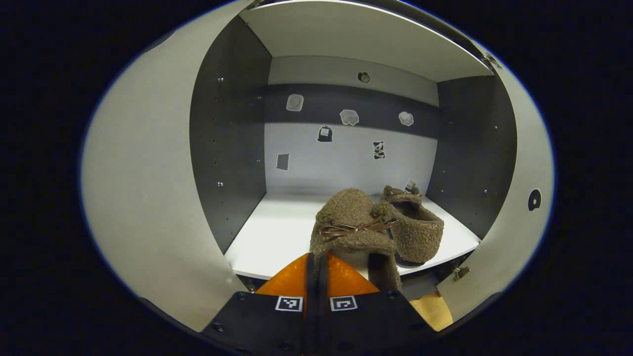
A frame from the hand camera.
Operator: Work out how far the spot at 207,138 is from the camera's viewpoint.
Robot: That's 15 centimeters.
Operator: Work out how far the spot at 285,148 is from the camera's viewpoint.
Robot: That's 37 centimeters.
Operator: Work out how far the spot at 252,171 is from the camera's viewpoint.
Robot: That's 31 centimeters.
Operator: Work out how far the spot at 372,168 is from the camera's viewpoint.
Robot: That's 40 centimeters.
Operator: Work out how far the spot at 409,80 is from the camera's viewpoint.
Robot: That's 28 centimeters.
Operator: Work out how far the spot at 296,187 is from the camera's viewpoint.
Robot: That's 42 centimeters.
